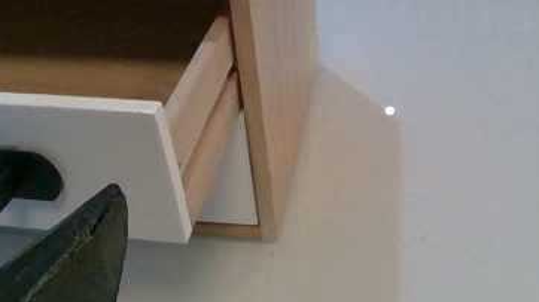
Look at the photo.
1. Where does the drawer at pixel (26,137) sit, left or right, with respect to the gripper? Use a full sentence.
To center on the drawer at pixel (26,137), the arm must translate left.
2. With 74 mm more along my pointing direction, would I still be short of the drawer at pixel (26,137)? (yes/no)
Yes
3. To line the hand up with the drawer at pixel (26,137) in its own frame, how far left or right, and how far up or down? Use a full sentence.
In the gripper frame, pointing the fingers straight at the drawer at pixel (26,137) calls for a shift of 139 mm to the left and 83 mm down.
